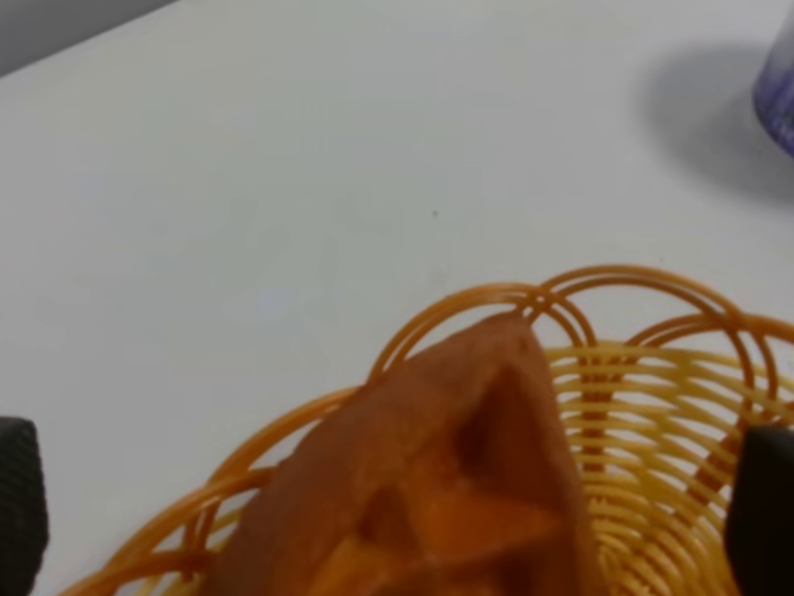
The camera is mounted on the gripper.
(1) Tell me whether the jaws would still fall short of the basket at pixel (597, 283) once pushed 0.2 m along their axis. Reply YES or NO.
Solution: NO
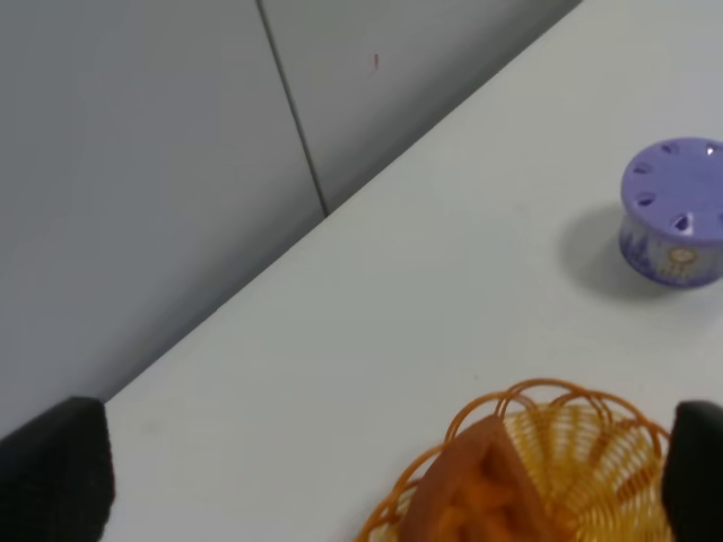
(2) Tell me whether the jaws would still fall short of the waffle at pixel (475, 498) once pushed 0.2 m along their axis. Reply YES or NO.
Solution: NO
